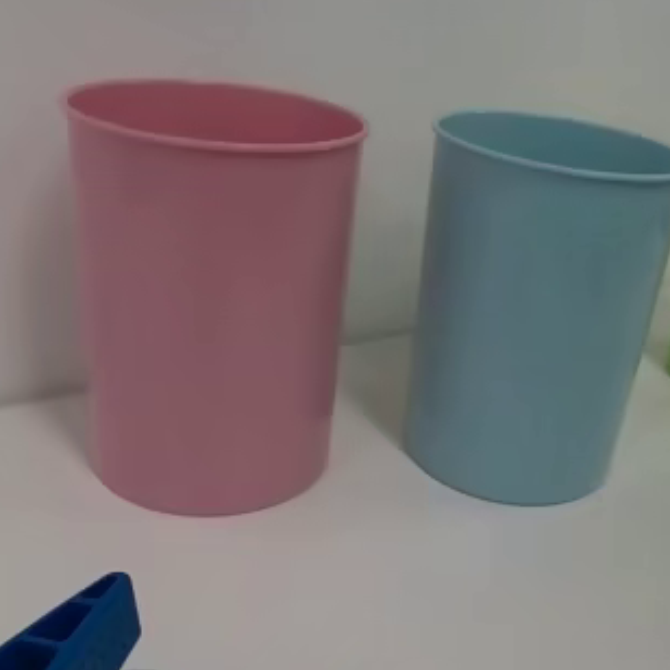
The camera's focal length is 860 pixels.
If only the left half of the picture were blacked out, would the pink bin at (216, 262) be mostly blacked out too? Format: JSON

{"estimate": "yes"}

Would a gripper nudging the pink bin at (216, 262) straight to the image's closest side edge push it left or right? Format: JSON

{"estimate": "left"}

